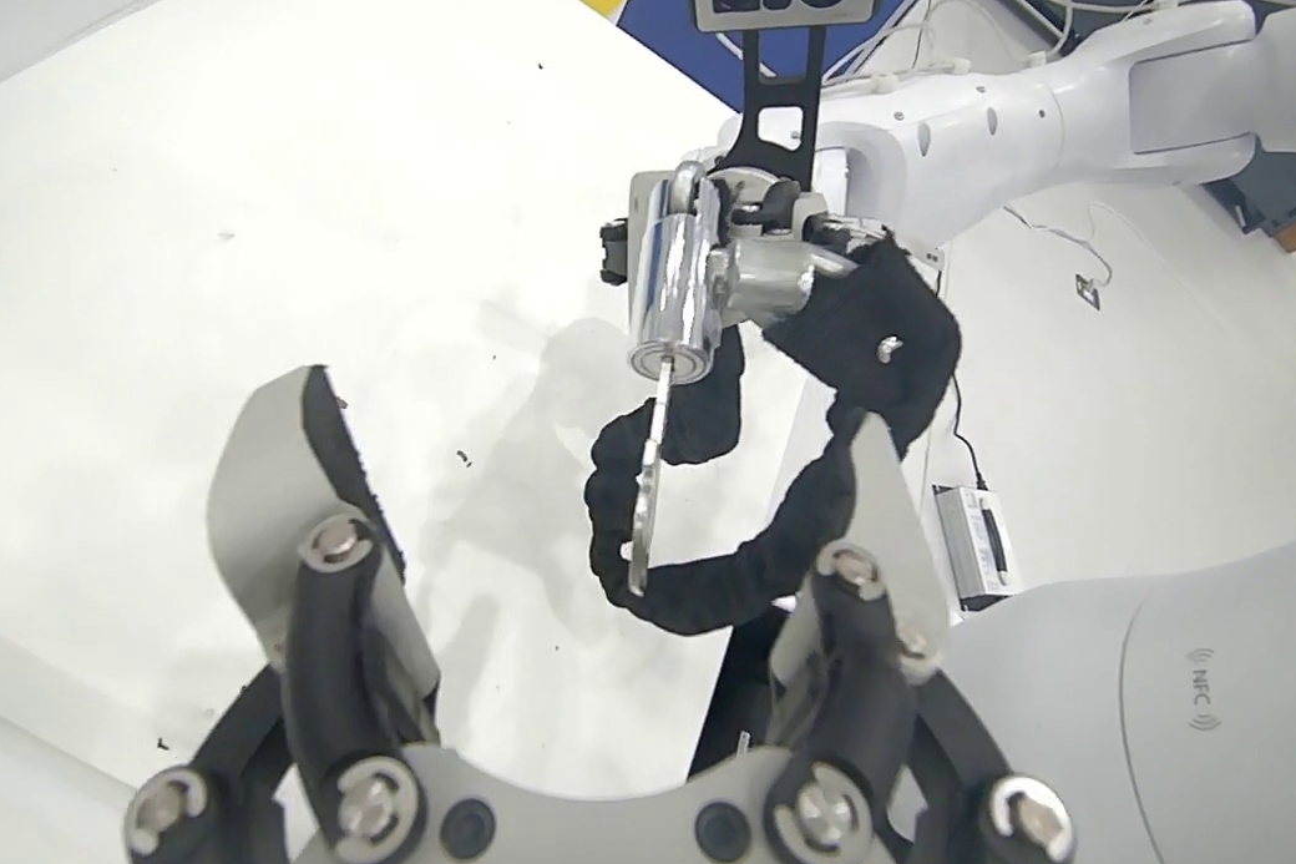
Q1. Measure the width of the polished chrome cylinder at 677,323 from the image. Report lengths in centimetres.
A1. roughly 1.7 cm

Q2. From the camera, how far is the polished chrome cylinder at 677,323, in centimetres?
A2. It's about 12.6 cm away.

